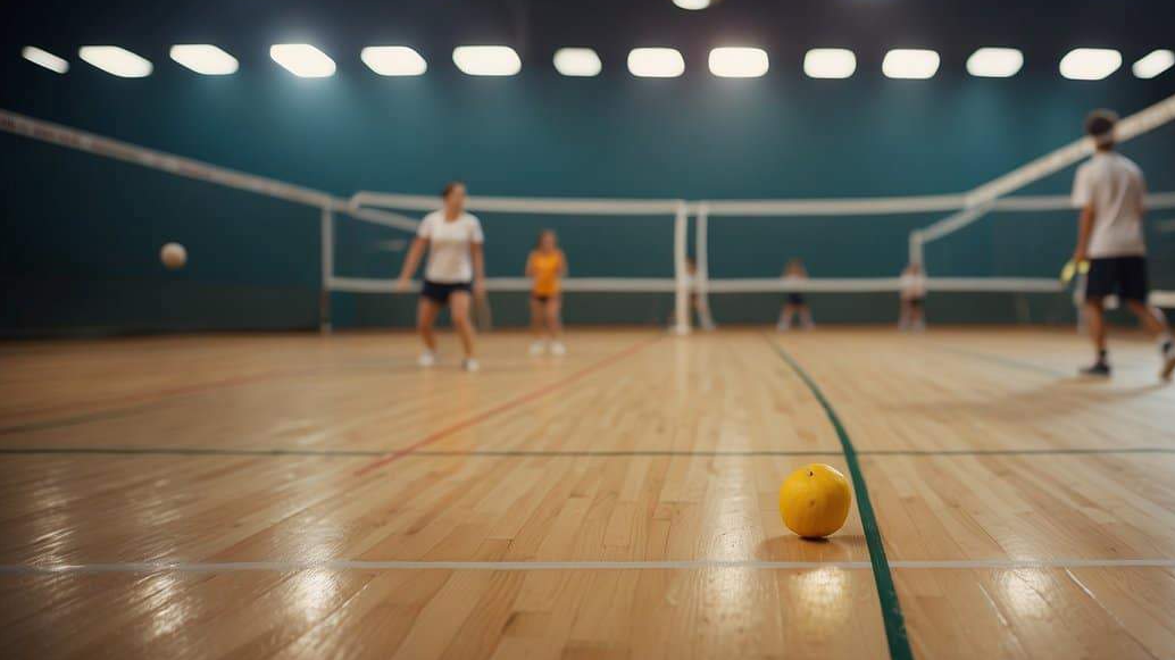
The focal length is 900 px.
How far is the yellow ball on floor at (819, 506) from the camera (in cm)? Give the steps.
Endpoints: (814, 463), (814, 540)
Physical size ≈ 16.7 cm
Apparent size = 540 - 463 = 77 px
Distance from the camera = focal length × physical size / apparent size = 900 × 16.7 / 77 = 195.2 cm
